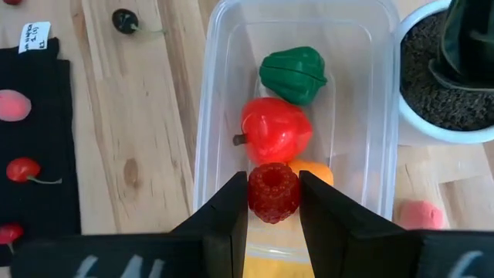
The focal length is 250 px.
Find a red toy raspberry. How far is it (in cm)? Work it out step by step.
Position in the image: (272, 191)
Endpoints: (273, 163), (273, 223)
Span in the image = 223 - 163 = 60 px
Real span ≈ 2.4 cm
Depth = focal length · real span / span in the image = 250 · 2.4 / 60 = 10.0 cm
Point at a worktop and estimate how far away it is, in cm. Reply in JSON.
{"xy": [147, 116], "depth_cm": 26.4}
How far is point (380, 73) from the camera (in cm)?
16.7
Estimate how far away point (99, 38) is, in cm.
27.6
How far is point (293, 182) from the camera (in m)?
0.098
